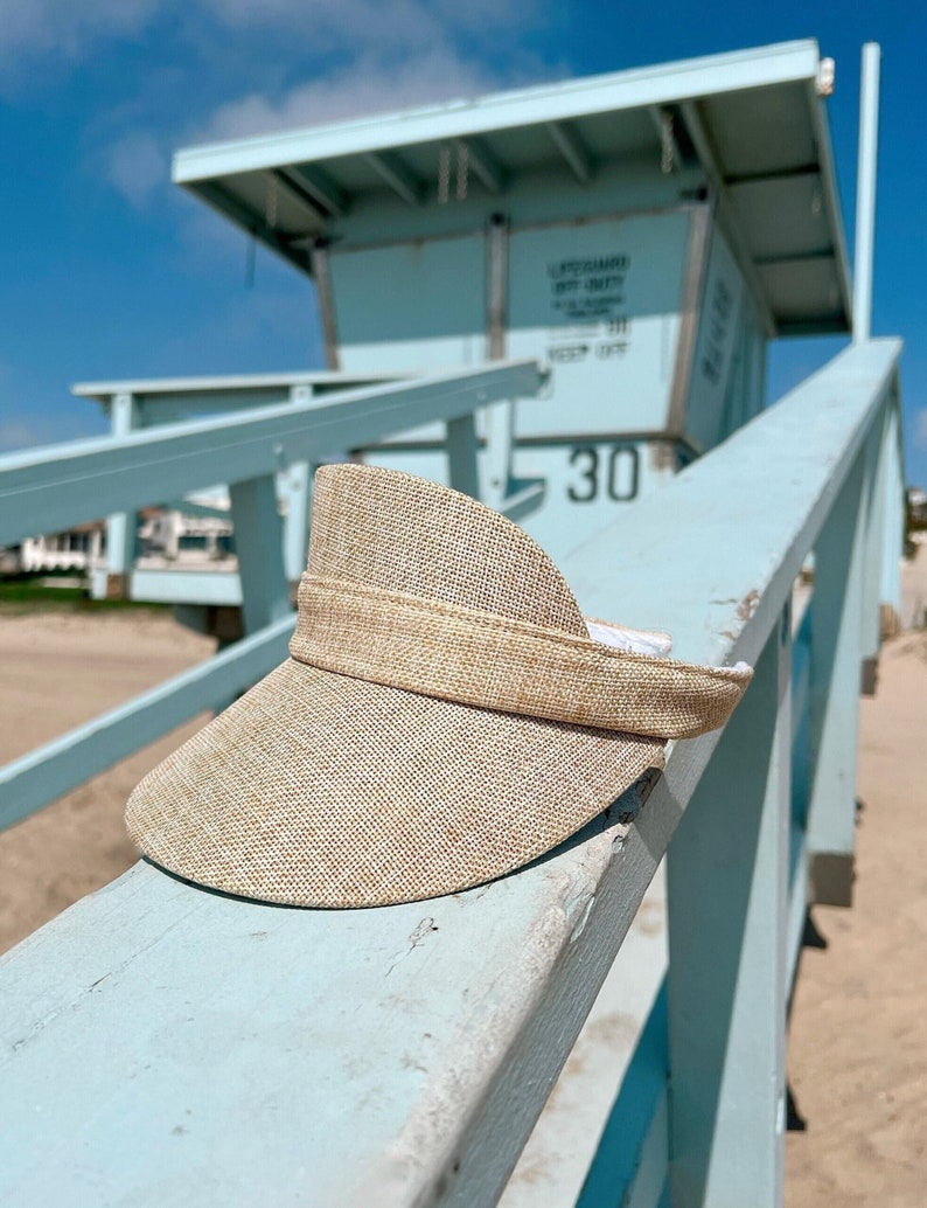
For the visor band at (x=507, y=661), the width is 38 mm.
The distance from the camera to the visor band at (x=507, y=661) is 576 mm.
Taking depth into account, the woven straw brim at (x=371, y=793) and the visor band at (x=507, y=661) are 80 mm apart.
